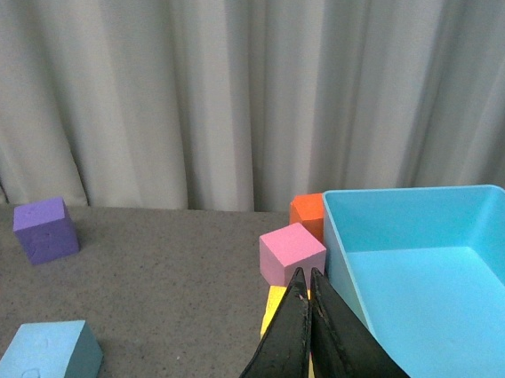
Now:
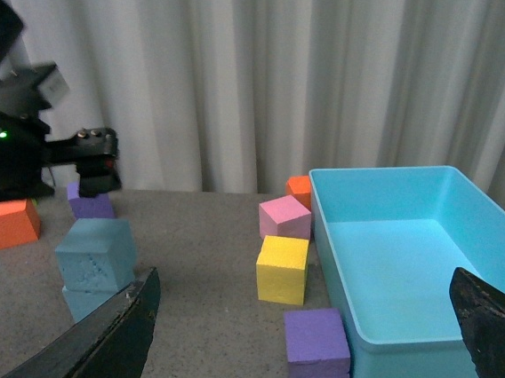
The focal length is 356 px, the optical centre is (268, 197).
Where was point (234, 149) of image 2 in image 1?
[226, 160]
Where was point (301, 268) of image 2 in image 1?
hidden
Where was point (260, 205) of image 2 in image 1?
[261, 237]
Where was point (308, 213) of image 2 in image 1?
[323, 249]
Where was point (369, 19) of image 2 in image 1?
[397, 0]
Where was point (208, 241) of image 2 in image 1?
[195, 281]
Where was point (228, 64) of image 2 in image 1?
[219, 55]
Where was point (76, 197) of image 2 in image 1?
[24, 227]
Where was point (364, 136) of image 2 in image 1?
[383, 144]
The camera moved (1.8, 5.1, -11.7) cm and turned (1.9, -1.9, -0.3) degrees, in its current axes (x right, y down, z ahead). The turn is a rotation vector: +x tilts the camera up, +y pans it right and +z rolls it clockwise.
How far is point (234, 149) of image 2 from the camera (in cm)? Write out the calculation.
Same point in image 1: (226, 160)
Lens distortion: small
With the camera's turn undone = (226, 160) rotated by (-1.9, 1.9, 0.3) degrees = (238, 172)
Disparity in y = 172 - 149 = 23 px
Pixels from centre = 172 - 197 = -25 px
Depth = (focal length * move down - pixels from centre * move ahead) / disparity = (356 * 5.1 - (-25) * (-11.7)) / 23 = (1815.6 - 292.5) / 23 = 1523.1 / 23 = 66.2 cm
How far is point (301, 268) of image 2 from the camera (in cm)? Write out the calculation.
Same point in image 1: hidden, so can't triangulate
Depth by eye ≈ 41.9 cm
